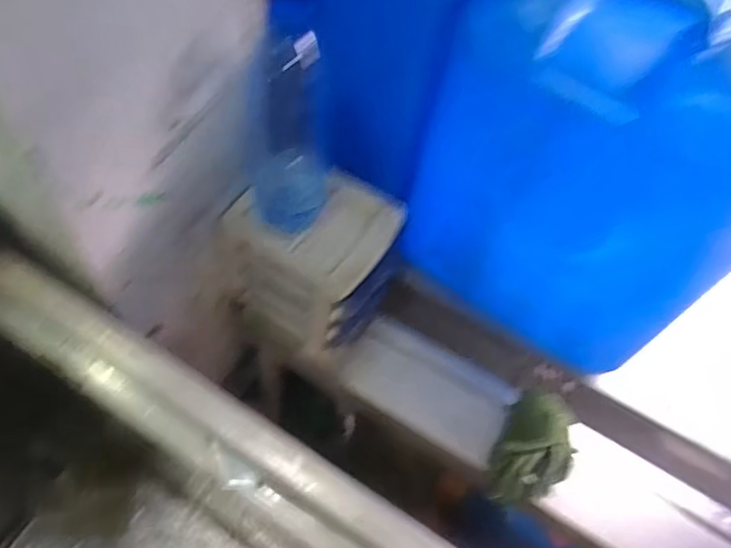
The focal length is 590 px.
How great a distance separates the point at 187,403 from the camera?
0.436m

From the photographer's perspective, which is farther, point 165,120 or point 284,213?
point 284,213

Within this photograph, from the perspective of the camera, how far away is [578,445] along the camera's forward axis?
707 mm

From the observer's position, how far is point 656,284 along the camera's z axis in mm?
605

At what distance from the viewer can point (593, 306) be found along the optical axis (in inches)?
25.86

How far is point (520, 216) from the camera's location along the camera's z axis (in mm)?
626

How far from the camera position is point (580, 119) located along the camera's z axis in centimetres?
51.8

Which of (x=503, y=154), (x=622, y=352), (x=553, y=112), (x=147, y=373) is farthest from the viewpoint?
(x=622, y=352)

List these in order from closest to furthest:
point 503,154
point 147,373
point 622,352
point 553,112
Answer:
1. point 147,373
2. point 553,112
3. point 503,154
4. point 622,352

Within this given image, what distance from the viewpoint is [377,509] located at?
409 mm

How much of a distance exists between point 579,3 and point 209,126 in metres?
0.337

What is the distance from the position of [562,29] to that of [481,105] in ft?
0.310

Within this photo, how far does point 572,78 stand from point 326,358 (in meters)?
0.413

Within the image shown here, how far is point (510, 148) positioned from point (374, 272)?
0.186 meters

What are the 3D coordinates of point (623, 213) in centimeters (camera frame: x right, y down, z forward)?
(23.6, -5.6, 56.1)

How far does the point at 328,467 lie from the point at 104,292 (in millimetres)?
251

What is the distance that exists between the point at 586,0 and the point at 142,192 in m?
0.405

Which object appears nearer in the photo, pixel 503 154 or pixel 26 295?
pixel 26 295

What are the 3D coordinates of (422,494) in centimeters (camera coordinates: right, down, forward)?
(12.7, 50.2, 134.3)

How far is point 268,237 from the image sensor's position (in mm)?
632

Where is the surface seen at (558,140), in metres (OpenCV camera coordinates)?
(0.173, -0.121, 0.542)

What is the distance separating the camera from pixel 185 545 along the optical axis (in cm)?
76.1
